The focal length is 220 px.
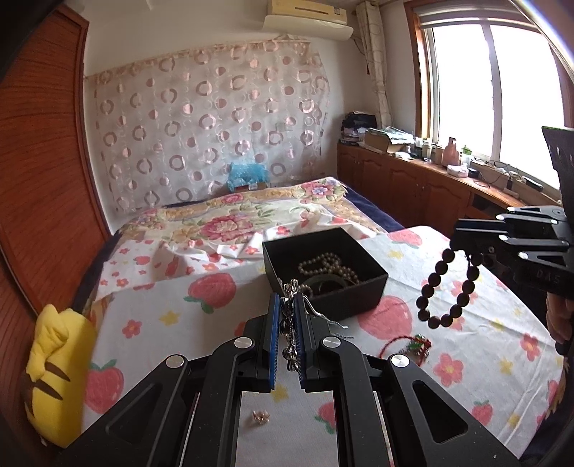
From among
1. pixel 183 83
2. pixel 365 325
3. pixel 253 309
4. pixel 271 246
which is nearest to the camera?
pixel 365 325

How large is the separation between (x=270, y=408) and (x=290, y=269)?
0.684 ft

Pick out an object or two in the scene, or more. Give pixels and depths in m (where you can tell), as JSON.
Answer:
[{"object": "red string bracelet", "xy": [405, 345]}, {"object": "pearl necklace", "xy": [327, 264]}, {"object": "silver hair comb", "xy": [292, 287]}, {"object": "wooden cabinet", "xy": [413, 180], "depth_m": 1.359}, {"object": "dark wooden bead bracelet", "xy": [448, 287]}, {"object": "yellow plush toy", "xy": [57, 366]}]

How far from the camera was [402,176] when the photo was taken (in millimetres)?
1451

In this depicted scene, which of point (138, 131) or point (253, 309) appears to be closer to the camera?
point (253, 309)

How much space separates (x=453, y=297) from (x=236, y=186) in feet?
6.243

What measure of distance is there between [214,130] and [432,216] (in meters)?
1.895

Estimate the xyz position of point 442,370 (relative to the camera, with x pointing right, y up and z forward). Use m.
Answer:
(0.180, -0.145, 0.176)

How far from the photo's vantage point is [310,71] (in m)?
1.648

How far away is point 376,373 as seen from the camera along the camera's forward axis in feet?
0.218

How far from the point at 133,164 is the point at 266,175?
1.292 m

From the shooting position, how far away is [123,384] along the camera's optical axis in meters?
0.169

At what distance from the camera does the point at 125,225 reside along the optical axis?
1062mm

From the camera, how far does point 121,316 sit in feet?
0.853

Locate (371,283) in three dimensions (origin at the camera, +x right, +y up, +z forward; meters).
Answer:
(0.098, -0.045, 0.240)

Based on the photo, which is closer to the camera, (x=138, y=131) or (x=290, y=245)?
(x=290, y=245)

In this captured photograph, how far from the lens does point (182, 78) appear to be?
1.353 metres

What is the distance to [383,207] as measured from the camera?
1.749 meters
